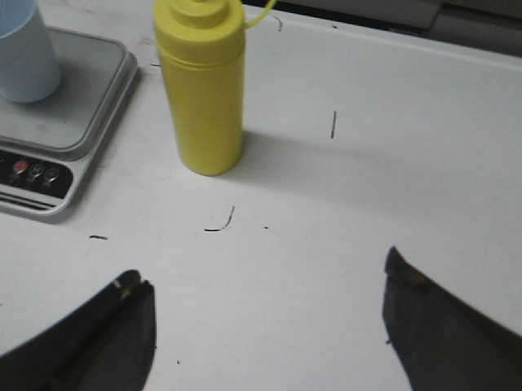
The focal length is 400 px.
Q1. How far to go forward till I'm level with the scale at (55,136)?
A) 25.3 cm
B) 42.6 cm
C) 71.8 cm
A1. A) 25.3 cm

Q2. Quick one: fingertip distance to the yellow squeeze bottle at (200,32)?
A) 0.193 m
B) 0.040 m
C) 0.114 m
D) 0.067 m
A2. A) 0.193 m

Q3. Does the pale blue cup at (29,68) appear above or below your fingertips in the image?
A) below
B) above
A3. B) above

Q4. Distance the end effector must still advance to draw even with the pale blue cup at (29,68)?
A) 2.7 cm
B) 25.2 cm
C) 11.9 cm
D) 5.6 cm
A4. B) 25.2 cm

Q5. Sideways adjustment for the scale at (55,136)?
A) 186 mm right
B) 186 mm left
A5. B) 186 mm left

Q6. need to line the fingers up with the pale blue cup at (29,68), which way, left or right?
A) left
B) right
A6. A) left

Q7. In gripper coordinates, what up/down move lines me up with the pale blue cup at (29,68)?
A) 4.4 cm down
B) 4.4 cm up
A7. B) 4.4 cm up

